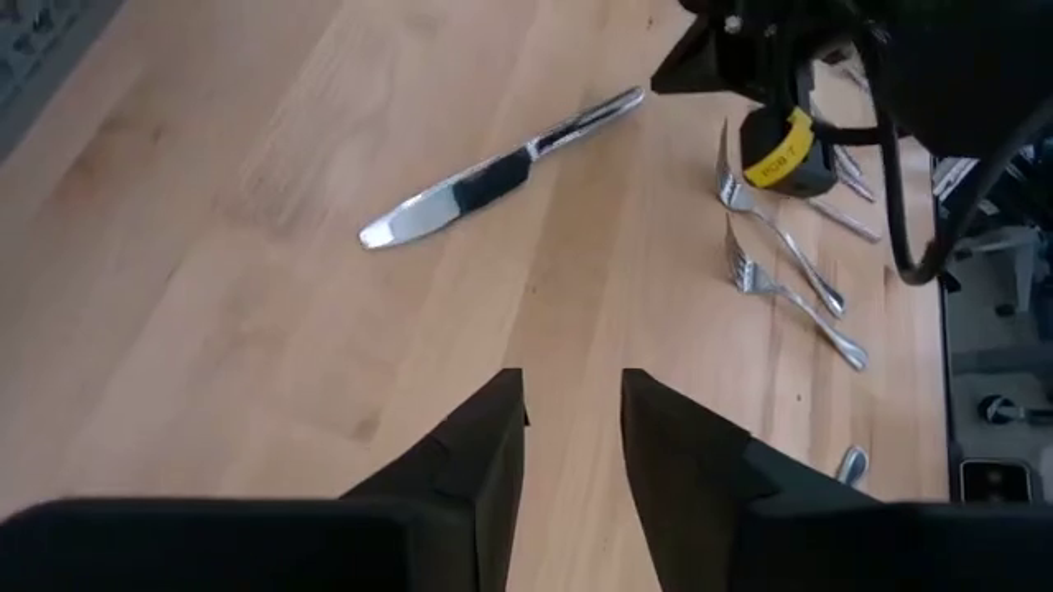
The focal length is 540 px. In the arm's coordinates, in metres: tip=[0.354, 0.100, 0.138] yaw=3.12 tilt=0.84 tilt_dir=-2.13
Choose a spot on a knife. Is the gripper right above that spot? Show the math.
Knife: at (481, 183)
Where the gripper would land: (393, 444)
Offset right in the image: about 0.032 m
Offset up in the image: about 0.132 m
Image right, in the arm's axes = (cos(yaw), sin(yaw)) = (cos(3.12), sin(3.12)) = (-1.000, 0.022)
Image up, in the arm's axes = (-sin(yaw), cos(yaw)) = (-0.022, -1.000)
Move = offset right * image right + offset up * image up = 0.032 * (-1.000, 0.022) + 0.132 * (-0.022, -1.000) = (-0.035, -0.131) m
New position = tip + move = (0.354, 0.100) + (-0.035, -0.131) = (0.319, -0.031) m
Distance to move = sqrt((-0.035)^2 + (-0.131)^2) = 0.136 m
Lined up (within 0.02 m)? 0.136 >= 0.02, so no
